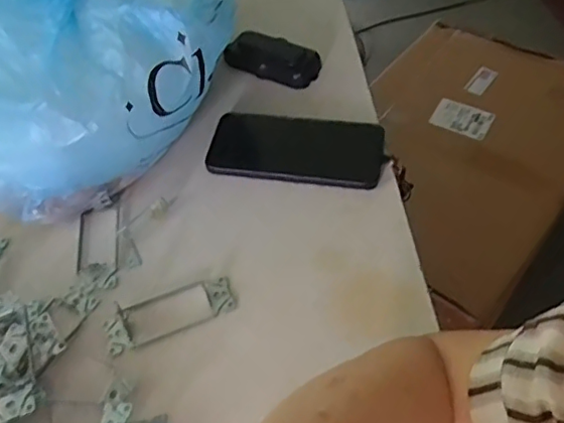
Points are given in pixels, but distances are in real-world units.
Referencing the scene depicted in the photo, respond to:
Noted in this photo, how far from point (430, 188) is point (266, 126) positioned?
1.692ft

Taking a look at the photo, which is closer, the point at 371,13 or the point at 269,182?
the point at 269,182

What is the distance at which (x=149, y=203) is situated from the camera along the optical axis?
0.526m

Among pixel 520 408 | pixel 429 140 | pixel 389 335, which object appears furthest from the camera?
pixel 429 140

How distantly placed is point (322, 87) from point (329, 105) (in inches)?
1.21

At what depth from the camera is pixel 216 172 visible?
1.770ft

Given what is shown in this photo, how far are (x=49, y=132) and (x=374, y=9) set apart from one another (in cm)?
176.0

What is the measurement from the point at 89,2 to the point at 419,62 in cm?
85.8

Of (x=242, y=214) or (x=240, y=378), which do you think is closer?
(x=240, y=378)

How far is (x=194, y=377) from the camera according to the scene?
17.02 inches

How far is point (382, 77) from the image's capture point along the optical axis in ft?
3.986

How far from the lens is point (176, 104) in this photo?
48.2 cm

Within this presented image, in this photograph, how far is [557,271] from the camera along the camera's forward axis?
5.210ft

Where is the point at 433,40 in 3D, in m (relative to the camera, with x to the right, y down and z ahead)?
(0.319, -0.360, 1.199)

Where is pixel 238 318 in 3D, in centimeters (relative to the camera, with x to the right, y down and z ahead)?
(-3.5, 8.6, 45.9)

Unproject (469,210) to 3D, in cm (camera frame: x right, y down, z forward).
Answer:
(32.7, -0.1, 99.2)

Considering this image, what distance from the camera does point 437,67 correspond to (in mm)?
1175

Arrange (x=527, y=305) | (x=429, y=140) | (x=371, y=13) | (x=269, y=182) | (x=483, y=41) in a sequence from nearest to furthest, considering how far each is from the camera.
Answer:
(x=269, y=182)
(x=429, y=140)
(x=483, y=41)
(x=527, y=305)
(x=371, y=13)

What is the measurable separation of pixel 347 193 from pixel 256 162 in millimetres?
103

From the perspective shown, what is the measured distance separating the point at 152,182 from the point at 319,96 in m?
0.200

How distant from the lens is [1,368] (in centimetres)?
41.6

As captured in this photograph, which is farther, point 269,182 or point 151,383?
point 269,182

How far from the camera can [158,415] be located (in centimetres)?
41.4
